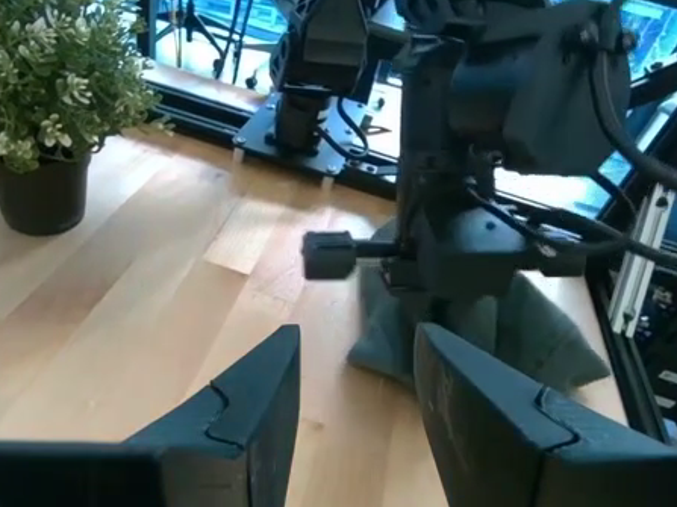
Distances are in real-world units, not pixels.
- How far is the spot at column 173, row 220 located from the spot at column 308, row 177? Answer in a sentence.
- The Euclidean distance from the spot at column 173, row 220 to the spot at column 308, row 177 measures 7.2 inches.
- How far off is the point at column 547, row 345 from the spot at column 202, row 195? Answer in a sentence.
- From the spot at column 202, row 195 to the point at column 547, row 345 it is 13.8 inches.
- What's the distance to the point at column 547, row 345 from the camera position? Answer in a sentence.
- The range from the camera to the point at column 547, row 345 is 15.9 inches.
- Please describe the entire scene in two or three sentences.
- The dark jaws of a gripper extend over a light wooden tabletop, with black robotic arm equipment and cables directly ahead. A grey-blue cloth lies on the table behind the equipment, and a leafy plant in a dark pot is positioned at the left. Black framing borders the table, and bright, bluish areas are visible beyond it.
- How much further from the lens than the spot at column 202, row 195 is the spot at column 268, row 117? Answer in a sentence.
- The distance from the camera to the spot at column 268, row 117 exceeds that to the spot at column 202, row 195 by 4.2 inches.
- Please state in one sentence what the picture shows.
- The picture shows a gripper's view of a wooden table with black robotic arm equipment, a grey-blue cloth and a potted plant.
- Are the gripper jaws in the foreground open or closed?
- They are open.
